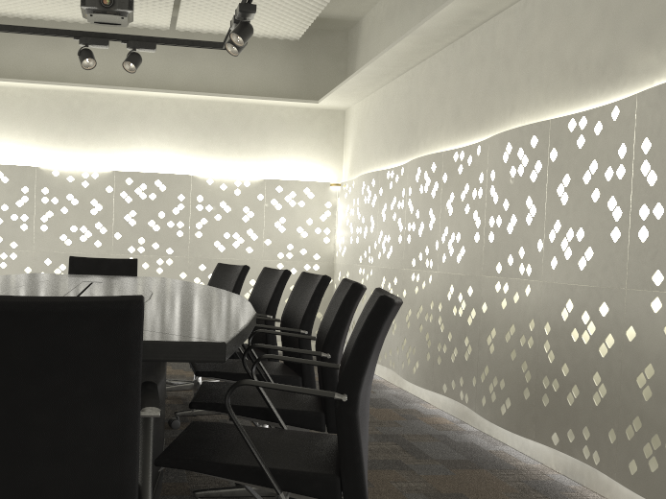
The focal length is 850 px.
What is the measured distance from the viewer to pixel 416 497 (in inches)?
116

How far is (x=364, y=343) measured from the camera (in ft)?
5.82

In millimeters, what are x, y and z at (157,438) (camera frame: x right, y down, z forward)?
(-563, 607, 2687)

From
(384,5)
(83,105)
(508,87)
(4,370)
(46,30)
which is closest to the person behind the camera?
(4,370)

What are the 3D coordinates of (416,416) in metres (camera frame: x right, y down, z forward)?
(0.44, 0.88, 4.45)

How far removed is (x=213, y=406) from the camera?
2.46 metres

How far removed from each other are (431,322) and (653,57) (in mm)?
2108

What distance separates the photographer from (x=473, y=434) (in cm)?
409

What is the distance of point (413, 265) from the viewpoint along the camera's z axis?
511cm

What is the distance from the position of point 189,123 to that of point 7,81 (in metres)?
1.42

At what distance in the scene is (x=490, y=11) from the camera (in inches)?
164

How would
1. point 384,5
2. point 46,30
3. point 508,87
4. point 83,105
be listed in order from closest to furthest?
point 508,87 → point 46,30 → point 384,5 → point 83,105

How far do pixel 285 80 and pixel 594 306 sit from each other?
175 inches

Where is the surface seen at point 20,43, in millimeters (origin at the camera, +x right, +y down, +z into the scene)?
(-2422, -1597, 6529)

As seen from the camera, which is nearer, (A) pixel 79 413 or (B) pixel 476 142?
(A) pixel 79 413

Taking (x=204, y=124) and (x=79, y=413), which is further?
(x=204, y=124)

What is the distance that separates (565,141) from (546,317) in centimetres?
69

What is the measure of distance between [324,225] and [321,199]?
0.21 meters

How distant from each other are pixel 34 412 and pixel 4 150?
5624 millimetres

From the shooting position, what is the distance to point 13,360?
134cm

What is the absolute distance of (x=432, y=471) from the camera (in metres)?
3.32

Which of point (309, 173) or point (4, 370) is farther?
point (309, 173)

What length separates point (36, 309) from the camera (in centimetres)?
132
